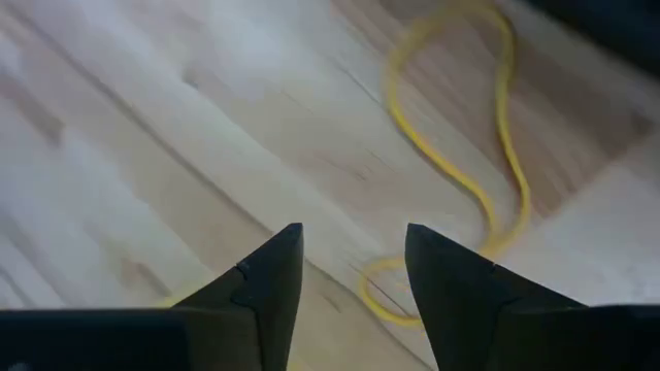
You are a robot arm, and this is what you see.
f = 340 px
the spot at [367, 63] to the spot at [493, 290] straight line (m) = 0.09
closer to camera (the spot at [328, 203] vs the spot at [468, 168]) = spot at [468, 168]
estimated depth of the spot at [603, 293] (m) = 0.11
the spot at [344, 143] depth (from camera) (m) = 0.14
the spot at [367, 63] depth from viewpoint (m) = 0.13
